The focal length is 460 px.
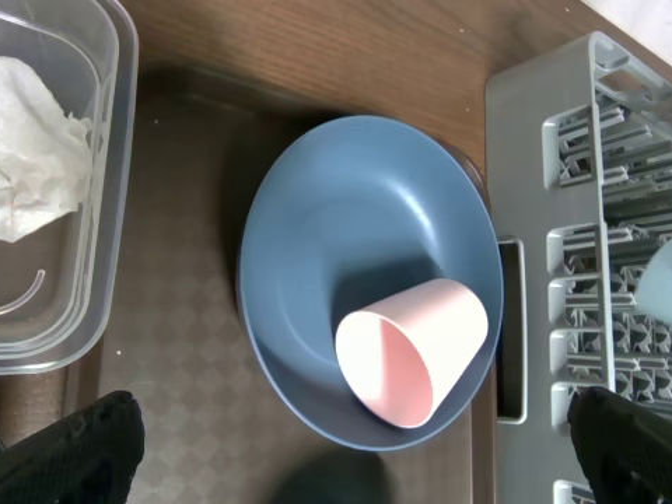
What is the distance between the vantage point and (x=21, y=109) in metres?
0.167

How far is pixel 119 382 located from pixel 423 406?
0.165 meters

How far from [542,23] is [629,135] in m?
0.181

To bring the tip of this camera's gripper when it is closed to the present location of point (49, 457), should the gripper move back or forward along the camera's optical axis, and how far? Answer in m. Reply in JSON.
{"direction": "back", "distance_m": 0.022}

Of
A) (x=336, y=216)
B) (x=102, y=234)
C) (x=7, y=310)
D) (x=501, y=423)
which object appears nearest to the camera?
(x=102, y=234)

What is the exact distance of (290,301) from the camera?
28.7 cm

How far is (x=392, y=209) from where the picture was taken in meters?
0.339

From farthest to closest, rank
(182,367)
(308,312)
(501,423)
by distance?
(501,423) → (308,312) → (182,367)

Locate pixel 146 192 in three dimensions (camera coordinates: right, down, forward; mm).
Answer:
(-103, -32, 251)

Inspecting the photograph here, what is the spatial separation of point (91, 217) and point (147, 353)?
10.4 centimetres

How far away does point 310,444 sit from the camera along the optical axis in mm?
286

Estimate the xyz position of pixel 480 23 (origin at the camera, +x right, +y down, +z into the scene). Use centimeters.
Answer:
(14.3, -22.5, 43.9)

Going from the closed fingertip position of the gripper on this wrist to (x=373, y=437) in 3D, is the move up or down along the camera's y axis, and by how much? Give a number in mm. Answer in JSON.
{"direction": "down", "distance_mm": 73}

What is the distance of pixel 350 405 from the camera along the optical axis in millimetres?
288

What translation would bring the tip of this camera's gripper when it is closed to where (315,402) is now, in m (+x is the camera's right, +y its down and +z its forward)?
(-0.014, 0.054, 0.170)

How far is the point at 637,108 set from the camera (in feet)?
1.458

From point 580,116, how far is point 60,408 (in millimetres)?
393

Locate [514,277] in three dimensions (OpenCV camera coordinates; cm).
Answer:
(15.0, 2.2, 37.5)

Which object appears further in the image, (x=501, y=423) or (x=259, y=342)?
(x=501, y=423)

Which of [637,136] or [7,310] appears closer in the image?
[7,310]

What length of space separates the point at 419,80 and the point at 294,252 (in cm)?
19.8

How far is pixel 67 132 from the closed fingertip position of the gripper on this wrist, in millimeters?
153

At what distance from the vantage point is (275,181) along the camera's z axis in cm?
26.6

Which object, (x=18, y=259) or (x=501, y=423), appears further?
(x=501, y=423)

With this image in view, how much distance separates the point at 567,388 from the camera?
0.337 meters

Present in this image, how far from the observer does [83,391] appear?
0.735 ft

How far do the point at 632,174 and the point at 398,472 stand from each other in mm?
389
